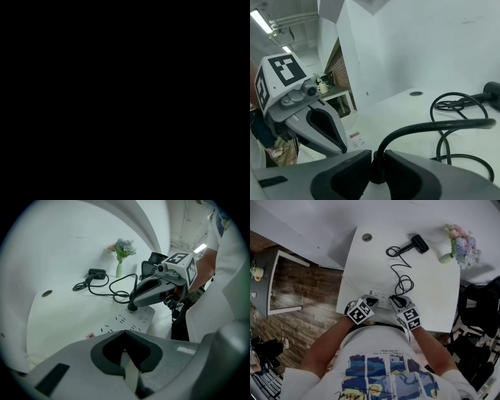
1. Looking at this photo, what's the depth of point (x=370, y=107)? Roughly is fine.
0.43 m
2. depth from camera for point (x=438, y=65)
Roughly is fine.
0.39 m
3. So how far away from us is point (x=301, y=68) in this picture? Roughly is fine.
0.15 m
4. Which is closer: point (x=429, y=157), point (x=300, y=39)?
point (x=429, y=157)
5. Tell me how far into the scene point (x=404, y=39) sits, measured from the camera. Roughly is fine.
0.51 m
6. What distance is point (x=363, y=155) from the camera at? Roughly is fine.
0.09 m
